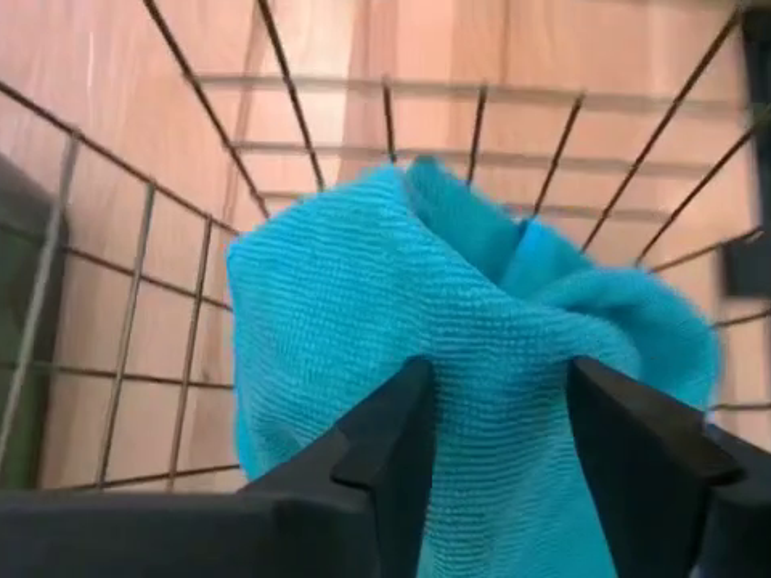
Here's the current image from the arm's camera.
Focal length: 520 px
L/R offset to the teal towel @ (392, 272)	2.2 cm left
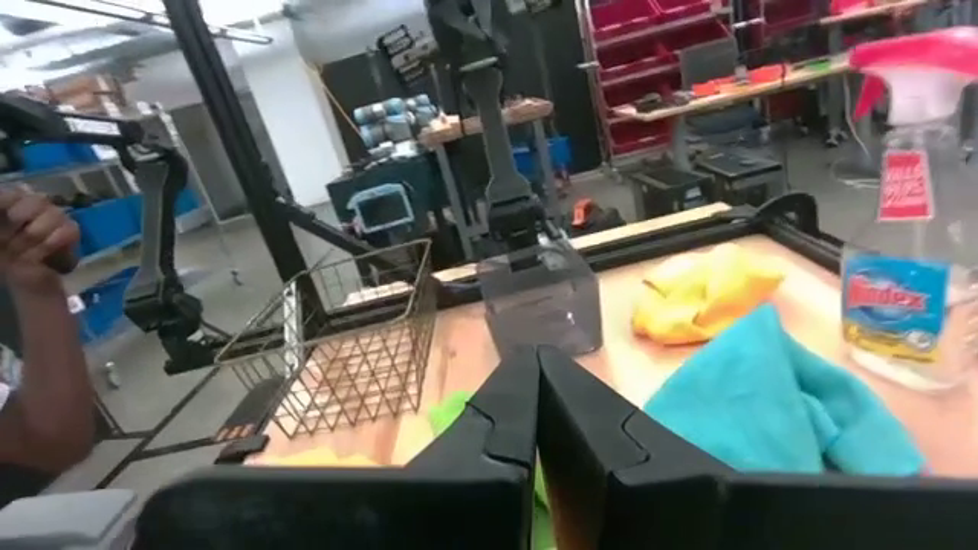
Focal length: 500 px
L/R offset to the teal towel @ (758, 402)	19.2 cm right
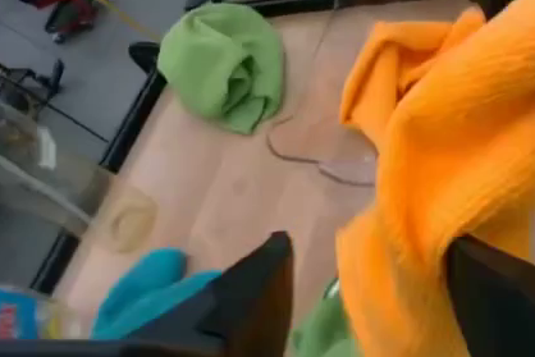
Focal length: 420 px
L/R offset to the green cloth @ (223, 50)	13.2 cm left
